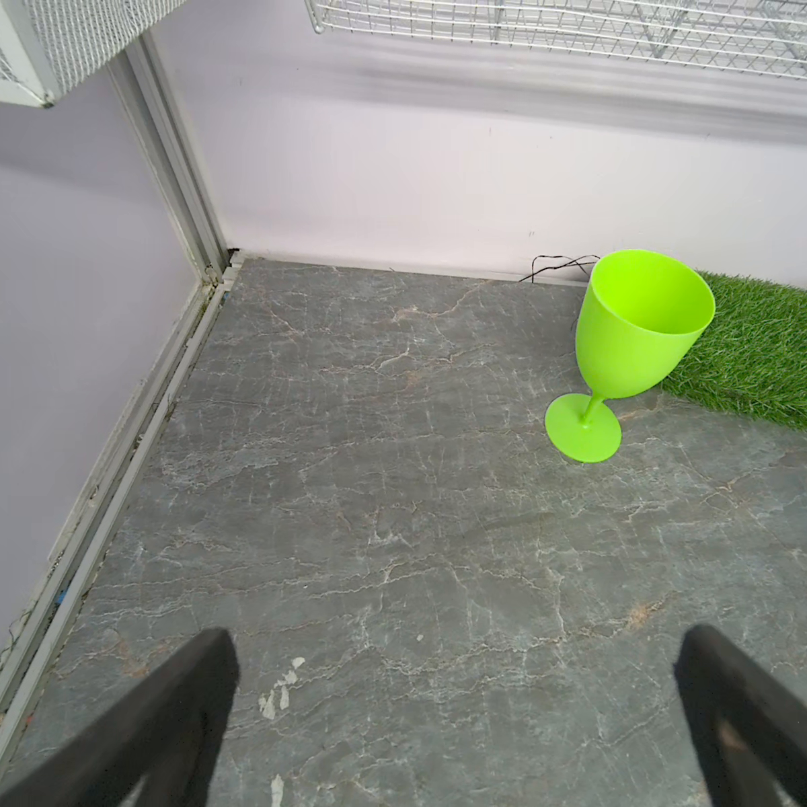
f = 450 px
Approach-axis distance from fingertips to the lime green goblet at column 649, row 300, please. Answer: 28.6 cm or so.
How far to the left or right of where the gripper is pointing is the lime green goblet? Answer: That's 15.9 cm right.
